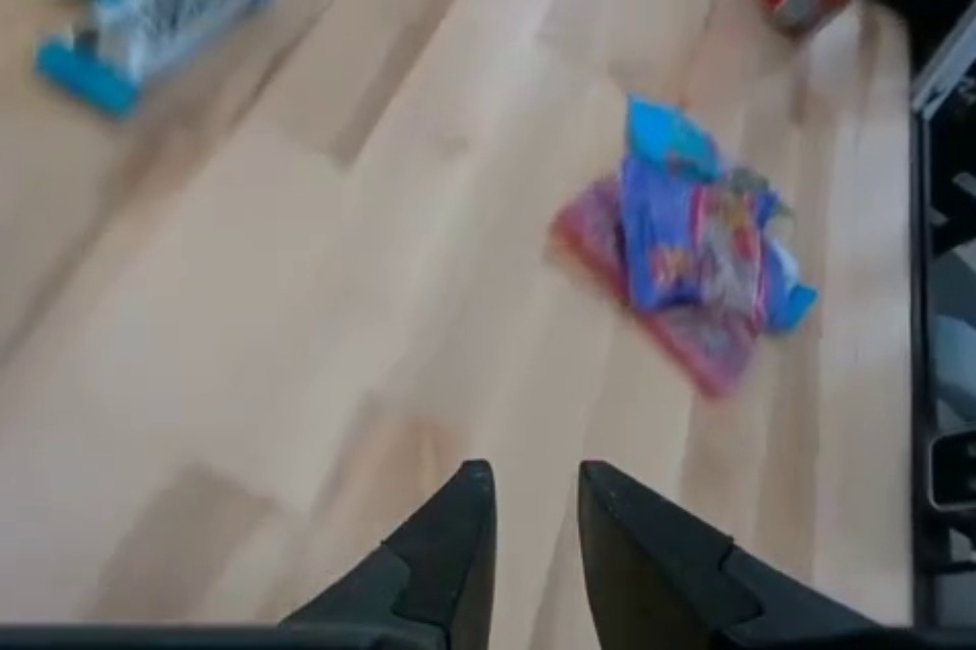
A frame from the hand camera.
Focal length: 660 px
(1) How far does the TCP still need to travel forward to reach the level of the red candy wrapper @ (706, 337), in centimetres?
Solution: roughly 20.0 centimetres
(2) Left or right: which way must the jaws travel to line up with the red candy wrapper @ (706, 337)?
Solution: right
